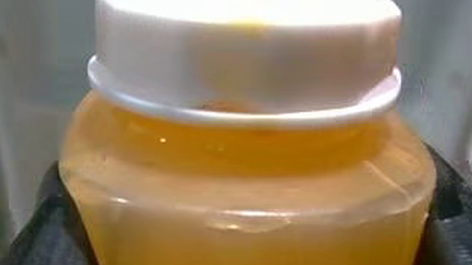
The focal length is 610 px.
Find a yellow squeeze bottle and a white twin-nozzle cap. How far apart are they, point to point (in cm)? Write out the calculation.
Yellow squeeze bottle: pixel (248, 177), depth ≈ 6.2 cm
White twin-nozzle cap: pixel (218, 44), depth ≈ 5.8 cm
Difference in the image plane ≈ 1.3 cm
Depth difference = 6.2 - 5.8 = 0.4 cm
Distance = √(difference in the image plane² + depth difference²) = √(1.3² + 0.4²) = 1.4 cm
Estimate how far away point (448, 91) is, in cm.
46.7
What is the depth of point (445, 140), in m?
0.484
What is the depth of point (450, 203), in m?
0.070
